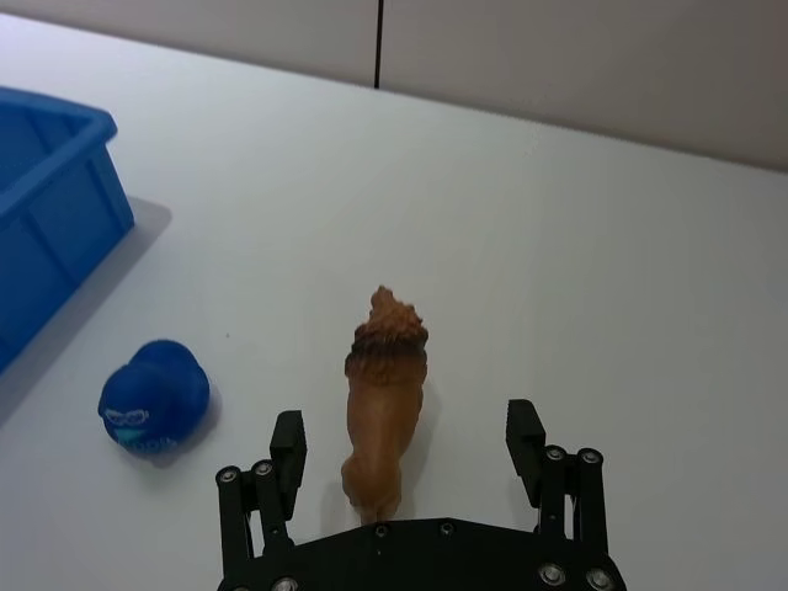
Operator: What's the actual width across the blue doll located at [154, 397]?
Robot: 46 mm
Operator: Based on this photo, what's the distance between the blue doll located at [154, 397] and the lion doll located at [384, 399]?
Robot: 93 mm
